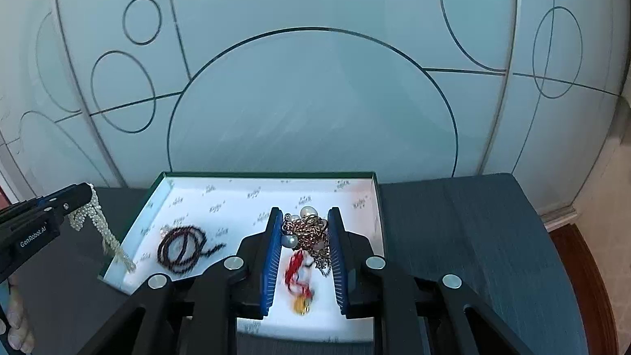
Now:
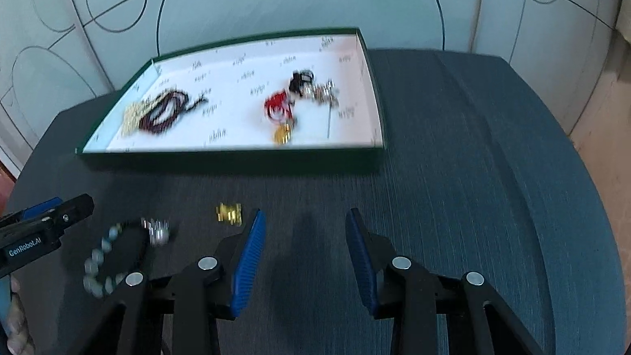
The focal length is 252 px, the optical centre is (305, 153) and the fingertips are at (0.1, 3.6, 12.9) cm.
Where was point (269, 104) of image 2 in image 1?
[288, 275]
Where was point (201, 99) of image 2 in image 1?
[218, 245]
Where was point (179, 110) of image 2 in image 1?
[198, 253]
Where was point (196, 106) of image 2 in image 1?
[214, 251]
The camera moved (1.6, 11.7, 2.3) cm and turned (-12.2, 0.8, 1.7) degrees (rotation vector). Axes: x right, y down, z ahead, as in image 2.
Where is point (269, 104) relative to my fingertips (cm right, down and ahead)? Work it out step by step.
In image 1: (288, 275)
Lens distortion: too large to triangulate
Depth by eye: about 23.3 cm
Right of the camera: about -3.4 cm
Down from the camera: about -4.7 cm
Offset = (right, down, depth) - fingertips = (-3.4, -4.7, 23.3) - (0.1, 3.6, 12.9) = (-3.5, -8.3, 10.4) cm
If I closed now, would that point be between the fingertips? no
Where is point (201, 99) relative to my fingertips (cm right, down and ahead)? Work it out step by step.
In image 1: (218, 245)
Lens distortion: too large to triangulate
Depth by eye: about 27.2 cm
Right of the camera: about -12.3 cm
Down from the camera: about -6.4 cm
Offset = (right, down, depth) - fingertips = (-12.3, -6.4, 27.2) - (0.1, 3.6, 12.9) = (-12.4, -10.0, 14.3) cm
If I closed now, would that point be between the fingertips? no
